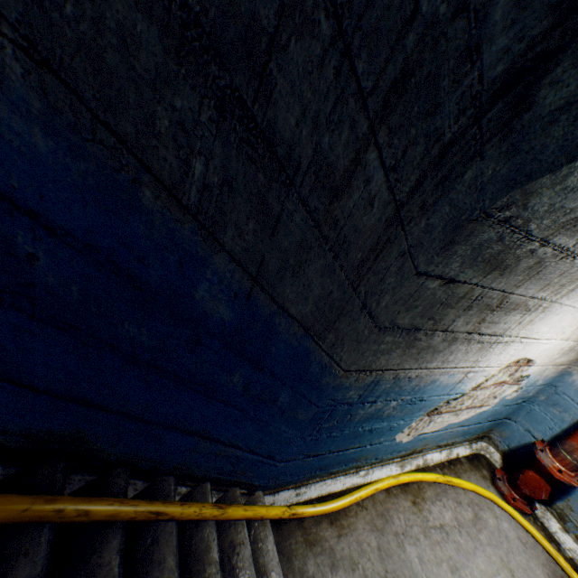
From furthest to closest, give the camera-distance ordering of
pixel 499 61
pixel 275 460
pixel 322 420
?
1. pixel 275 460
2. pixel 322 420
3. pixel 499 61

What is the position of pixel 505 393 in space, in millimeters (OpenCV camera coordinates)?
(2187, 1055, 2922)

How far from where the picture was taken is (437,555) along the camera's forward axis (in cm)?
255

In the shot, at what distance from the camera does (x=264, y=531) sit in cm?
203

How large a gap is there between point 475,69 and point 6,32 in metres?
0.99

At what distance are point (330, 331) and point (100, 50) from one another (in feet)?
3.80

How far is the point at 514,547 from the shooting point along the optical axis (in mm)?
2895

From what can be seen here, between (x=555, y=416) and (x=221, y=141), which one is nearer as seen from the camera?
(x=221, y=141)

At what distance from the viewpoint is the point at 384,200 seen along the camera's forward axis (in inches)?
38.4

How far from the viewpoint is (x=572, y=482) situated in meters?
2.90

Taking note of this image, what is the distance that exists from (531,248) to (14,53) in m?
1.83

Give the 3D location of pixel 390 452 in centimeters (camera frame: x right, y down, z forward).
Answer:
(99, 158, 280)

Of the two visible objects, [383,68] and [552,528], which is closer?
[383,68]

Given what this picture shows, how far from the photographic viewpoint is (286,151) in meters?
0.79

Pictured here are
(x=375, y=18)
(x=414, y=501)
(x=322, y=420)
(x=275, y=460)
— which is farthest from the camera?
(x=414, y=501)

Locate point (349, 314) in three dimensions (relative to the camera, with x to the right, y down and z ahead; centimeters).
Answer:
(28, 12, 131)

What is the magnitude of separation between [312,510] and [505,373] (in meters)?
2.04

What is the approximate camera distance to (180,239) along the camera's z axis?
0.83 metres

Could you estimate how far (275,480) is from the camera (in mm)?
2236

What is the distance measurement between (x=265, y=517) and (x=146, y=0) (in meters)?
2.65

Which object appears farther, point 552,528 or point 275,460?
point 552,528

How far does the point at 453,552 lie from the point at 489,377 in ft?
5.47

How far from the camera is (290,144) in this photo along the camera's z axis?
0.78 meters
